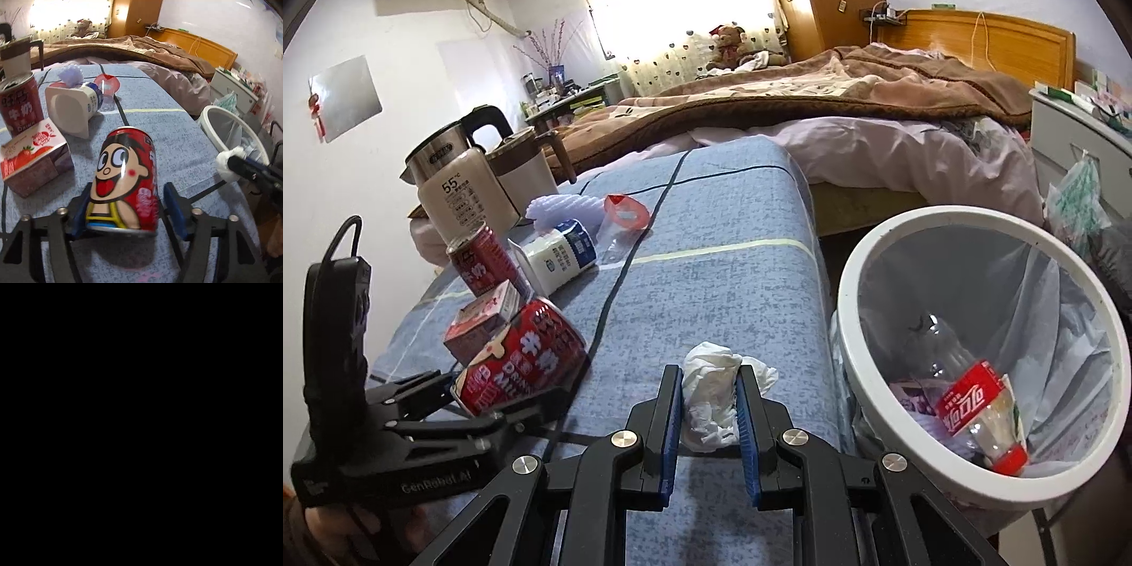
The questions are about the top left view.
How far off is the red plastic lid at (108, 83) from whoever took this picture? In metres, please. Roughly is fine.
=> Its depth is about 0.21m.
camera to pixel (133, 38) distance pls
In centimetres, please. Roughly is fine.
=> Roughly 147cm from the viewpoint.
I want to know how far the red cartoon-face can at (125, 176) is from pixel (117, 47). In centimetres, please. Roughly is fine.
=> Best guess: 141cm.
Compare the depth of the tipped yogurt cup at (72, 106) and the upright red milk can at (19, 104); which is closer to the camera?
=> It's the upright red milk can.
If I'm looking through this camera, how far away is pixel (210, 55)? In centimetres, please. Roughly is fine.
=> Roughly 107cm from the viewpoint.
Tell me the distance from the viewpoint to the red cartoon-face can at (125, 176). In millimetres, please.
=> I'd estimate 86mm.
